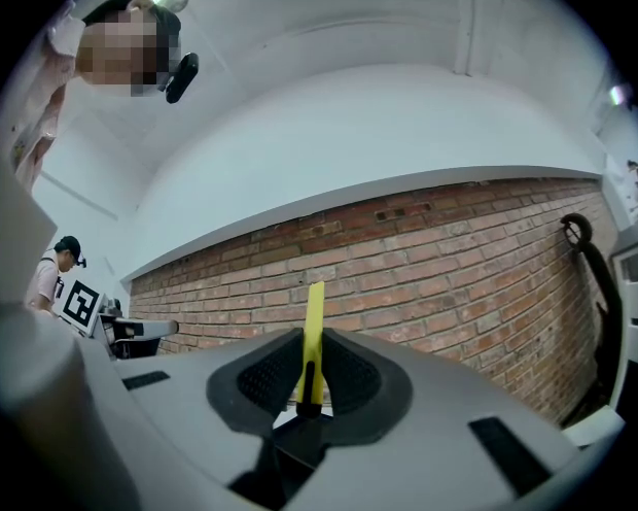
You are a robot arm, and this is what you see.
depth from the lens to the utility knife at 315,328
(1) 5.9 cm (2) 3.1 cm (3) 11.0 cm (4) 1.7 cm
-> 3
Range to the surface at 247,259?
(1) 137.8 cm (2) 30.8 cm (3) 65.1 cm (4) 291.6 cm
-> 3
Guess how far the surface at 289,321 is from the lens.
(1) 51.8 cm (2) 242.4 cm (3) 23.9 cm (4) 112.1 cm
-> 1
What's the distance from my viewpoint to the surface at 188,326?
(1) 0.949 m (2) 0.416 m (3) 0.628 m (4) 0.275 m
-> 3
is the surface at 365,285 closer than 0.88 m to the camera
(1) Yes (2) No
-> 1
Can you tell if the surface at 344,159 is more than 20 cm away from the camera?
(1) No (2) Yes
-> 2
